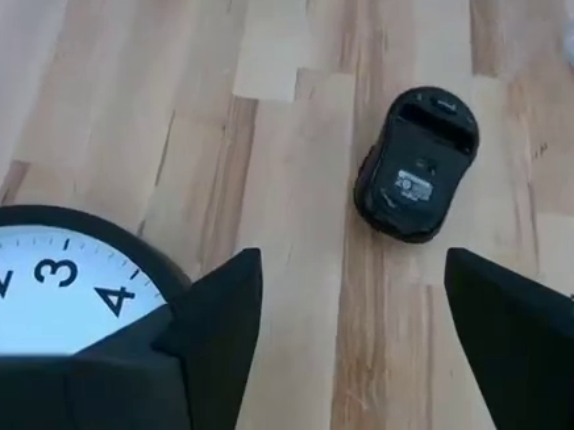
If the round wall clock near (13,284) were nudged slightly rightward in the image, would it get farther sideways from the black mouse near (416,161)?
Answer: no
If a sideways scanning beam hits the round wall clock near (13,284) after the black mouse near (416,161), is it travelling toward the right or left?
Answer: left
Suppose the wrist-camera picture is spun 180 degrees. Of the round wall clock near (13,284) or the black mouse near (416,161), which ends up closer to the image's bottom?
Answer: the black mouse
